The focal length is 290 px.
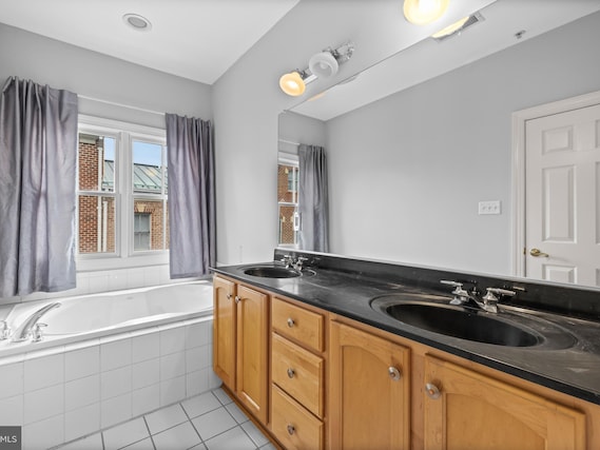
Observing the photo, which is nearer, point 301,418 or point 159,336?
point 301,418

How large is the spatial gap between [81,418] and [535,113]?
8.31ft

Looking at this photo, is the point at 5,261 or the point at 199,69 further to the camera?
the point at 199,69

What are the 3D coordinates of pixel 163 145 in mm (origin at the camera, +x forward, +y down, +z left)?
(2930, -814, 1406)

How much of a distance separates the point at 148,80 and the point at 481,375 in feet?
10.8

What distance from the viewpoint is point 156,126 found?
280cm

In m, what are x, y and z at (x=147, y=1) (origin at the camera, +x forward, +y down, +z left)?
(1.93, -1.52, 1.04)

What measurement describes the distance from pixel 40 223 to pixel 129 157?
925 mm

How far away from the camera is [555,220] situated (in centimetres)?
100

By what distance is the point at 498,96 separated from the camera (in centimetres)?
114

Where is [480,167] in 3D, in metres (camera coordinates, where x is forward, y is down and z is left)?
(1.20, -0.23, -0.72)

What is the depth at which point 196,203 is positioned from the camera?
294 centimetres

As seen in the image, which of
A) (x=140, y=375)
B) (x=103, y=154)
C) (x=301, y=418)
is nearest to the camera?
(x=301, y=418)

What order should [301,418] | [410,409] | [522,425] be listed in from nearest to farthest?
[522,425]
[410,409]
[301,418]

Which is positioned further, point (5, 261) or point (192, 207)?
point (192, 207)

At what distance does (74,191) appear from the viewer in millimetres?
2329

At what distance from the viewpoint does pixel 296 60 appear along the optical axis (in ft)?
6.73

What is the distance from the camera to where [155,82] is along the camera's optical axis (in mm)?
2788

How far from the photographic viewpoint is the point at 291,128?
2105 millimetres

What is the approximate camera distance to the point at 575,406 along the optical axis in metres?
0.60

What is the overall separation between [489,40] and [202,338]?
221 centimetres

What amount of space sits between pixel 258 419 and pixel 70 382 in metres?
1.04

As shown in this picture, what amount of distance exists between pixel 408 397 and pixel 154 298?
7.93 feet
